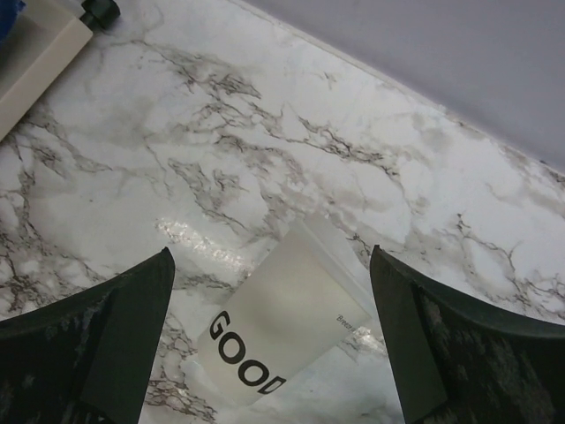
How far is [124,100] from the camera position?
31.8cm

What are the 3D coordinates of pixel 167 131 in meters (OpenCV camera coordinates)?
(-0.106, -0.075, 0.312)

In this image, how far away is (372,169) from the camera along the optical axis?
1.006ft

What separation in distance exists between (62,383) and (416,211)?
0.919 feet

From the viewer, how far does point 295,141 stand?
0.31 metres

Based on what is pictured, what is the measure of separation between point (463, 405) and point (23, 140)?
379 mm

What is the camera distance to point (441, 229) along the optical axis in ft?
0.97

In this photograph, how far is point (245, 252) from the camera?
0.962 ft

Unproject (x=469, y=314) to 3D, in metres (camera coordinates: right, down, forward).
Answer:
(0.043, 0.023, 0.079)

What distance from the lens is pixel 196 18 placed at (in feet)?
1.09

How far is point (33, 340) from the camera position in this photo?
0.07 m

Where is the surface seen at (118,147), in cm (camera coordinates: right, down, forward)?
(-14.9, -5.9, 30.9)

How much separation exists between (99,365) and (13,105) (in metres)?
0.29

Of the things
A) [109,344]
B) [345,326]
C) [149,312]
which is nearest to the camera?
[109,344]

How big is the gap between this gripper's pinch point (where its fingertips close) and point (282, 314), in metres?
0.08

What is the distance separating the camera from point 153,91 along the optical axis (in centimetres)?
31.9

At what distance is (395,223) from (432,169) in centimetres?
6.0

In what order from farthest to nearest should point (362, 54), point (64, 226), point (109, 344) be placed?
1. point (362, 54)
2. point (64, 226)
3. point (109, 344)

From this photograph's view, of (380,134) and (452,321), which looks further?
(380,134)

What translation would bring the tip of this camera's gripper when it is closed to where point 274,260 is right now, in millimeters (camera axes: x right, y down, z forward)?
(-1, 11, 81)

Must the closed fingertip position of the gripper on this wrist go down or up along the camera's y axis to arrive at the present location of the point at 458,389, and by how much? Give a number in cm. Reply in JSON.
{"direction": "down", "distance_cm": 1.9}

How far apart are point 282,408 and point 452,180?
239 millimetres

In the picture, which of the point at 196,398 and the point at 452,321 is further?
the point at 196,398

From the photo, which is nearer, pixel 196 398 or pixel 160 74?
pixel 196 398

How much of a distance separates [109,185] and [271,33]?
20.6 cm

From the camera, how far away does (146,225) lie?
29.7cm

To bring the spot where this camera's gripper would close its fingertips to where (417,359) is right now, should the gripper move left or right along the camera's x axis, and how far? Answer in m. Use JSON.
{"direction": "right", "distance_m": 0.044}
